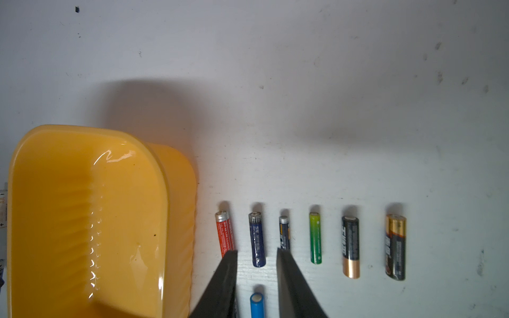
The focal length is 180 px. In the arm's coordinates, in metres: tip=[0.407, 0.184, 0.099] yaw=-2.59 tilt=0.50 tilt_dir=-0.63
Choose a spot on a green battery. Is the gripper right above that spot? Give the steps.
Green battery: pixel (315, 236)
Going straight down, the gripper lands at: (271, 211)
Error right in the picture ~ 0.040 m
Error up in the picture ~ -0.017 m
Picture right, in the arm's axes = (cos(yaw), sin(yaw)) = (cos(-2.59), sin(-2.59)) = (-0.852, -0.524)
Picture up, in the arm's axes = (-sin(yaw), cos(yaw)) = (0.524, -0.852)
Move = error right * picture right + error up * picture up = 0.040 * (-0.852, -0.524) + (-0.017) * (0.524, -0.852) = (-0.043, -0.006) m
Goal = tip + move = (0.407, 0.184) + (-0.043, -0.006) = (0.364, 0.178) m
Distance to move = sqrt((-0.043)**2 + (-0.006)**2) = 0.043 m
Lined up (within 0.02 m)? 0.043 >= 0.02, so no
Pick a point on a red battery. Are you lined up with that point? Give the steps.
Red battery: pixel (223, 223)
Going straight down, the gripper lands at: (271, 211)
Error right in the picture ~ -0.047 m
Error up in the picture ~ -0.011 m
Picture right, in the arm's axes = (cos(yaw), sin(yaw)) = (cos(-2.59), sin(-2.59)) = (-0.852, -0.524)
Picture up, in the arm's axes = (-sin(yaw), cos(yaw)) = (0.524, -0.852)
Move = error right * picture right + error up * picture up = -0.047 * (-0.852, -0.524) + (-0.011) * (0.524, -0.852) = (0.034, 0.034) m
Goal = tip + move = (0.407, 0.184) + (0.034, 0.034) = (0.441, 0.218) m
Distance to move = sqrt(0.034**2 + 0.034**2) = 0.048 m
Lined up (within 0.02 m)? 0.048 >= 0.02, so no
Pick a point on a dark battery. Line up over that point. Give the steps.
Dark battery: pixel (395, 221)
Going straight down, the gripper lands at: (271, 211)
Error right in the picture ~ 0.103 m
Error up in the picture ~ 0.002 m
Picture right, in the arm's axes = (cos(yaw), sin(yaw)) = (cos(-2.59), sin(-2.59)) = (-0.852, -0.524)
Picture up, in the arm's axes = (-sin(yaw), cos(yaw)) = (0.524, -0.852)
Move = error right * picture right + error up * picture up = 0.103 * (-0.852, -0.524) + 0.002 * (0.524, -0.852) = (-0.087, -0.056) m
Goal = tip + move = (0.407, 0.184) + (-0.087, -0.056) = (0.320, 0.128) m
Distance to move = sqrt((-0.087)**2 + (-0.056)**2) = 0.103 m
Lined up before moving (within 0.02 m)? 0.103 >= 0.02, so no
